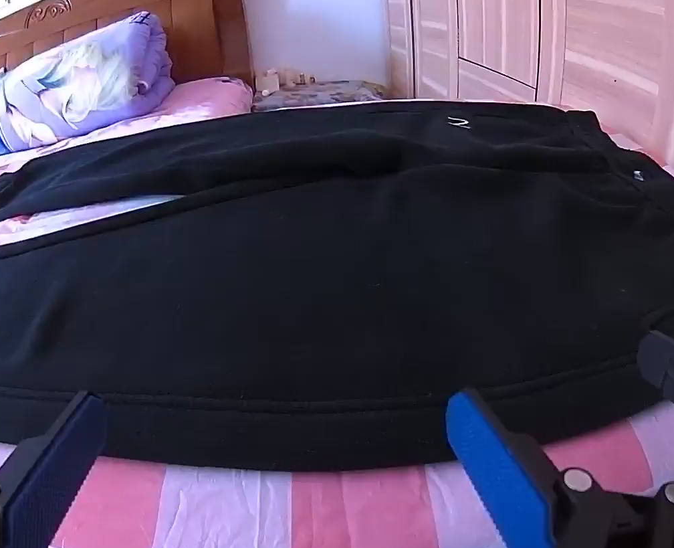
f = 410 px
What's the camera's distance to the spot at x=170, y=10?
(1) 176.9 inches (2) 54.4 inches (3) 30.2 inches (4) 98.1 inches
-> 2
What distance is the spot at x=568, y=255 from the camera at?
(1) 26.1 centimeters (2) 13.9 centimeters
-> 1
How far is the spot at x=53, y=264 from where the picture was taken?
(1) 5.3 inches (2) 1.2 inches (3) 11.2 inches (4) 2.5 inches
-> 3
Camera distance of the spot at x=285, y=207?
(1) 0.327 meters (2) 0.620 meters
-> 1
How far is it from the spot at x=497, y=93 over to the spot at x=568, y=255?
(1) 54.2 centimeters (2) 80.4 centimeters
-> 2
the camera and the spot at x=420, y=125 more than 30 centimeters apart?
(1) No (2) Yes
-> 2
